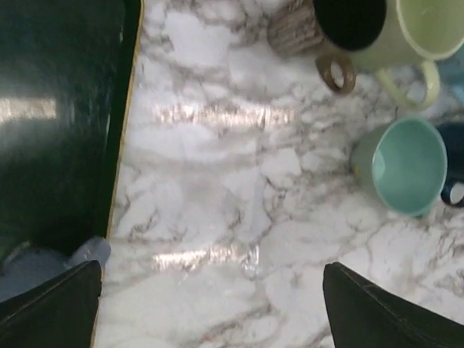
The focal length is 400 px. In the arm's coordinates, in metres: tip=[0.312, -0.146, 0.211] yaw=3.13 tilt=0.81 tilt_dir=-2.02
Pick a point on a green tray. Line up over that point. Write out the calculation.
Green tray: pixel (17, 60)
Spot straight below the gripper: (123, 208)
Gap right in the image ≈ -0.069 m
Gap up in the image ≈ 0.110 m
Image right, in the arm's axes = (cos(yaw), sin(yaw)) = (cos(3.13), sin(3.13)) = (-1.000, 0.012)
Image up, in the arm's axes = (-sin(yaw), cos(yaw)) = (-0.012, -1.000)
Move = gap right · image right + gap up · image up = -0.069 · (-1.000, 0.012) + 0.110 · (-0.012, -1.000) = (0.068, -0.111) m
New position = tip + move = (0.312, -0.146) + (0.068, -0.111) = (0.380, -0.257) m
Length of the move = √(0.068² + (-0.111)²) = 0.130 m
Already lined up (within 0.02 m)? 0.130 ≥ 0.02, so no
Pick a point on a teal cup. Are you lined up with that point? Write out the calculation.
Teal cup: pixel (398, 160)
Spot straight below the gripper: (123, 208)
Gap right in the image ≈ 0.277 m
Gap up in the image ≈ 0.037 m
Image right, in the arm's axes = (cos(yaw), sin(yaw)) = (cos(3.13), sin(3.13)) = (-1.000, 0.012)
Image up, in the arm's axes = (-sin(yaw), cos(yaw)) = (-0.012, -1.000)
Move = gap right · image right + gap up · image up = 0.277 · (-1.000, 0.012) + 0.037 · (-0.012, -1.000) = (-0.277, -0.034) m
New position = tip + move = (0.312, -0.146) + (-0.277, -0.034) = (0.035, -0.180) m
Length of the move = √((-0.277)² + (-0.034)²) = 0.279 m
Lined up (within 0.02 m)? 0.279 ≥ 0.02, so no
